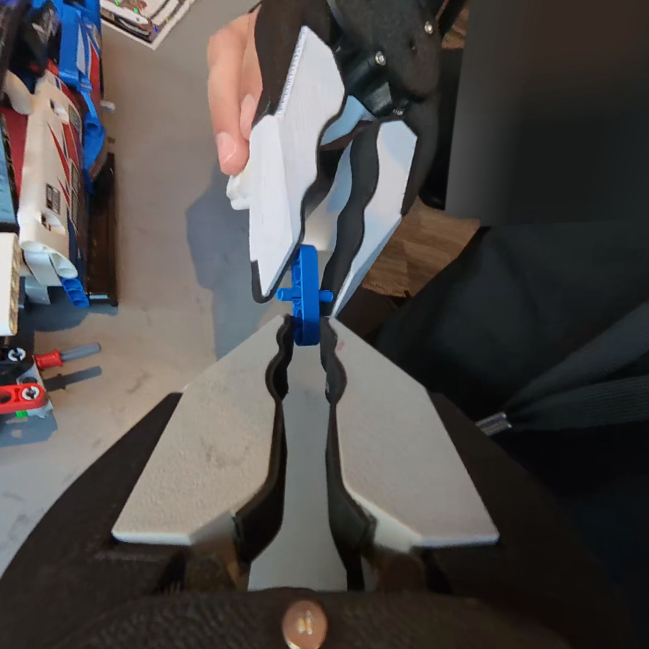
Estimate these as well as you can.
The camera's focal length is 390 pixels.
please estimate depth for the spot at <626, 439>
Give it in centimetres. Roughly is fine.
Around 17 centimetres.

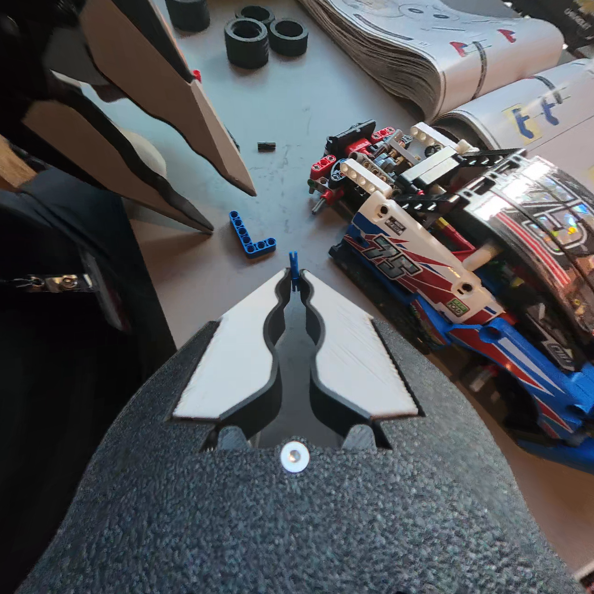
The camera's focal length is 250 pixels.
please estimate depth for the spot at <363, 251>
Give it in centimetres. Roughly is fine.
Around 17 centimetres.

